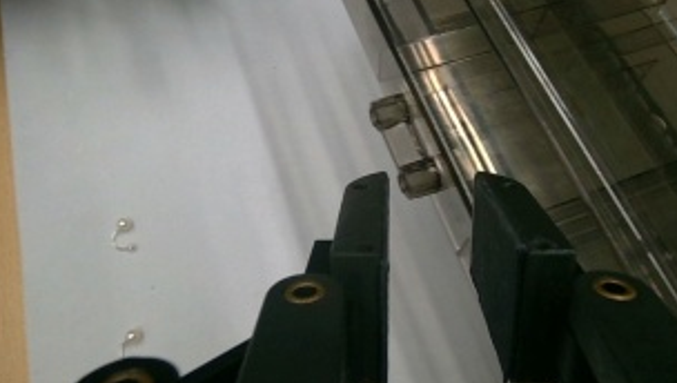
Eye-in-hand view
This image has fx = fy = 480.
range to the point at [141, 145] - 254 mm
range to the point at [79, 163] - 252 mm
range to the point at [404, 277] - 220 mm
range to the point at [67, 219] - 240 mm
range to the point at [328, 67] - 269 mm
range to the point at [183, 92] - 266 mm
